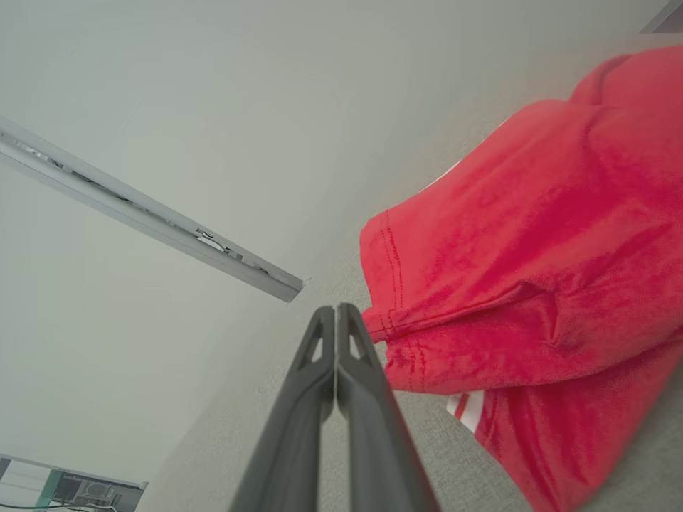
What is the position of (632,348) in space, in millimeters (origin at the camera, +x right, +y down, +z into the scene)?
(98, 31, 115)

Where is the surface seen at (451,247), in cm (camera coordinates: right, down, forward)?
(5.5, -0.5, 17.7)

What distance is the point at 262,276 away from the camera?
80.6 centimetres

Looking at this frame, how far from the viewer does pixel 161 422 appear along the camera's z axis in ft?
3.265

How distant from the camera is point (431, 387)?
151 millimetres

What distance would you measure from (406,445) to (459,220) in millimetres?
140

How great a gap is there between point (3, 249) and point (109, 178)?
298 millimetres

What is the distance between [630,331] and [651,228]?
3.7 centimetres

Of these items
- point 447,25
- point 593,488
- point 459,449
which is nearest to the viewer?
point 593,488

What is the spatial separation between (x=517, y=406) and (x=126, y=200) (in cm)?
77.7

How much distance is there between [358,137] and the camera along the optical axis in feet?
2.235

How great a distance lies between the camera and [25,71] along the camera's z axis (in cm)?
57.6

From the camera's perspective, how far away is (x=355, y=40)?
0.606 m

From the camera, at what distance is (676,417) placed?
11.9 cm

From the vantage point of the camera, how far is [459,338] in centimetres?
15.5

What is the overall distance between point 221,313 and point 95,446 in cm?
69.3

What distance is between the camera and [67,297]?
77.5 cm

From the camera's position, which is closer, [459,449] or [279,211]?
[459,449]

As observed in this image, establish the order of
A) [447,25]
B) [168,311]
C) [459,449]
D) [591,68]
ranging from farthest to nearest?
[168,311] > [447,25] > [591,68] > [459,449]

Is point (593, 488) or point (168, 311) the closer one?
point (593, 488)

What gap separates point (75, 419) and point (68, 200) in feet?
2.270

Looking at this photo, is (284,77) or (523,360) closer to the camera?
(523,360)

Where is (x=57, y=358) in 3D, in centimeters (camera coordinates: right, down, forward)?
(-73.0, 26.3, 85.1)
